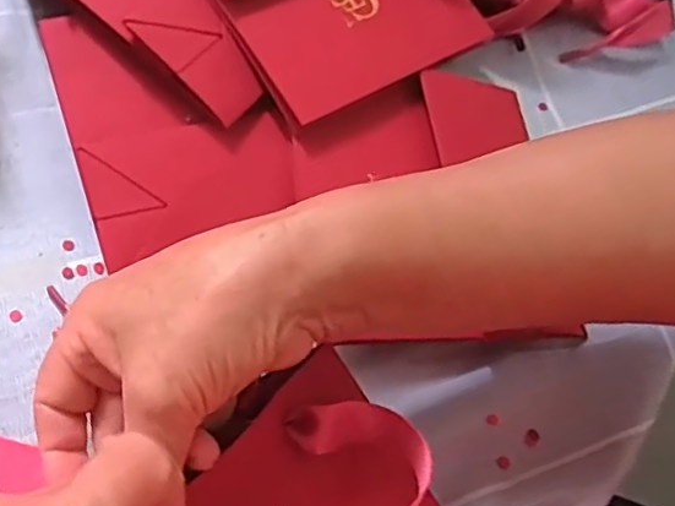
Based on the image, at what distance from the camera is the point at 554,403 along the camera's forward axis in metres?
0.341

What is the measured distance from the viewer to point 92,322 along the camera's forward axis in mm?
228

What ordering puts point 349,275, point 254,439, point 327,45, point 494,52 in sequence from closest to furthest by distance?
point 349,275 < point 254,439 < point 327,45 < point 494,52

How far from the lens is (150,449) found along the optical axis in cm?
18.5

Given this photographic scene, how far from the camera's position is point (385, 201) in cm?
23.2

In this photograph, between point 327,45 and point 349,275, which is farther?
point 327,45

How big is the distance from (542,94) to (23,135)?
0.291 m

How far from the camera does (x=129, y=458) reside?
179mm

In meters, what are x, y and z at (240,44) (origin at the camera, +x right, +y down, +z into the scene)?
(-0.048, -0.100, 0.334)

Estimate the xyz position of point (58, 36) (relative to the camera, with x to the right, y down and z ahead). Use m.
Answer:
(-0.135, -0.106, 0.317)

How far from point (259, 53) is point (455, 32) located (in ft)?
0.399

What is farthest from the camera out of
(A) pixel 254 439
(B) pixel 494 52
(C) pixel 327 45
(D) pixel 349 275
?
(B) pixel 494 52

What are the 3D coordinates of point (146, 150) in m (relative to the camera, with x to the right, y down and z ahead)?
(-0.089, -0.048, 0.312)

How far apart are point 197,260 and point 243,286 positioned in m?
0.018

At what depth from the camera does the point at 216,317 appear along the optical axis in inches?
8.29

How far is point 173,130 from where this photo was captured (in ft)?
1.054

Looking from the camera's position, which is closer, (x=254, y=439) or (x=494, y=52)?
(x=254, y=439)

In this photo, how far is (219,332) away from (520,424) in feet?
0.595

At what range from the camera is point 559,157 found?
9.98 inches

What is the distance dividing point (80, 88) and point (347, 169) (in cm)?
13.4

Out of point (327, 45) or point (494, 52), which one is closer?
point (327, 45)

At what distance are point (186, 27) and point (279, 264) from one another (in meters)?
0.164

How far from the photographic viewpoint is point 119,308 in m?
0.224
